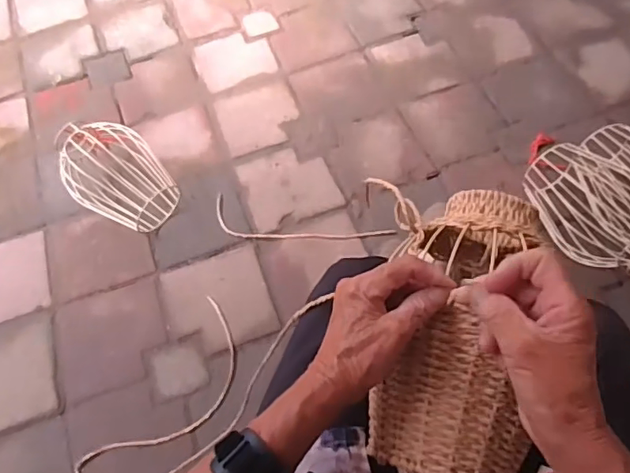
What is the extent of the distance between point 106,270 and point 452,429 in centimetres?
85.0

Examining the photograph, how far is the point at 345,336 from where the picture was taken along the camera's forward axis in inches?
15.54

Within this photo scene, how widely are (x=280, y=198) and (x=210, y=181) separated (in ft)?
0.529

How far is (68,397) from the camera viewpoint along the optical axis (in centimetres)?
97.1

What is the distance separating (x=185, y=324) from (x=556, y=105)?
95.6 centimetres

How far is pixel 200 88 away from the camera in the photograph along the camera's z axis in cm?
135.1

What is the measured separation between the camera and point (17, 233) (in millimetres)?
1145

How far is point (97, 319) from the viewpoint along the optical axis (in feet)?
3.342

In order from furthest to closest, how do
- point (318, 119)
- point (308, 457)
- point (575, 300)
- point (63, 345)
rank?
1. point (318, 119)
2. point (63, 345)
3. point (308, 457)
4. point (575, 300)

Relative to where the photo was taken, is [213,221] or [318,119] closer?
[213,221]

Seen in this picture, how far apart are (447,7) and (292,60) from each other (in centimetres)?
43.6

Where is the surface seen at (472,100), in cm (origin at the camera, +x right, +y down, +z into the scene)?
(36.6, -31.6, 127.0)

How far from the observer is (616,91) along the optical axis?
126.7cm

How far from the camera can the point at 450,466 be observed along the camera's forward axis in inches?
16.33

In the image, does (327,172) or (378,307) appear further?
(327,172)

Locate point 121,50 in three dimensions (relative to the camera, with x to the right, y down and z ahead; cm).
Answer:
(-51.2, -49.2, 144.0)

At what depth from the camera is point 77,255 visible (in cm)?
110.3

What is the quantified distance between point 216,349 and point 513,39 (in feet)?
3.376

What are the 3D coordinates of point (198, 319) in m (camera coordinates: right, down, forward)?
(-0.219, 0.157, 1.025)

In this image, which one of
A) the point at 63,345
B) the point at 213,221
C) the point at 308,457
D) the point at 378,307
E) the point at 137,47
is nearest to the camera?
the point at 378,307

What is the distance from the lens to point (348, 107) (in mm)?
1273

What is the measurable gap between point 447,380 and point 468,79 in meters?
1.042

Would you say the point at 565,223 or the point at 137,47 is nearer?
the point at 565,223
